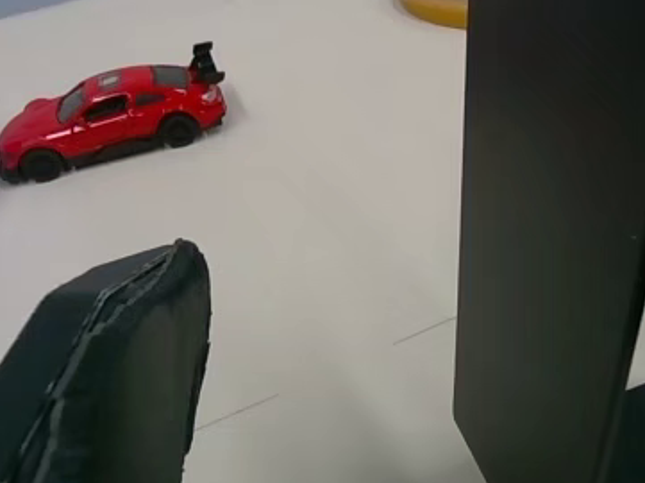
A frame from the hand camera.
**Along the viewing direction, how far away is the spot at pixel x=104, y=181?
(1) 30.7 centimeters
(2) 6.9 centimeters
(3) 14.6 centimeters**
(1) 30.7 centimeters

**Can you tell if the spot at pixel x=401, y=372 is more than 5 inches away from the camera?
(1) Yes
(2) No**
(1) Yes

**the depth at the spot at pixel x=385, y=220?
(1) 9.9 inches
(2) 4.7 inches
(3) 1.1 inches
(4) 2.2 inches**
(1) 9.9 inches

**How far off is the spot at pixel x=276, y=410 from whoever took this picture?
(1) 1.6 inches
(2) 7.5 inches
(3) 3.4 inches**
(2) 7.5 inches

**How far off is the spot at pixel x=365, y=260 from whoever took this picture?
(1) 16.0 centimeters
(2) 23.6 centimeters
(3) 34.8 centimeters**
(2) 23.6 centimeters

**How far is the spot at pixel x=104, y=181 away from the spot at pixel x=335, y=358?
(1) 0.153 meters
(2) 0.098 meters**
(1) 0.153 meters

